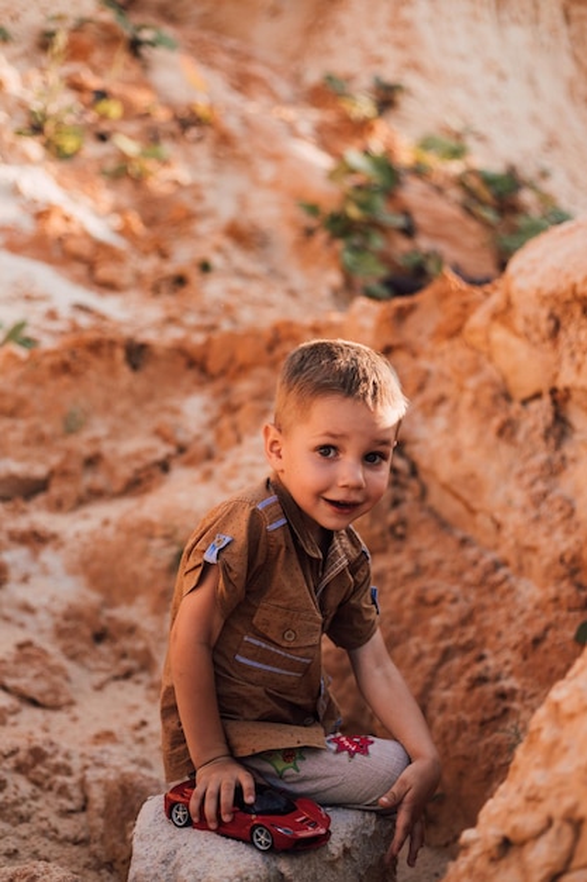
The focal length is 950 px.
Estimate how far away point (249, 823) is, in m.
1.810
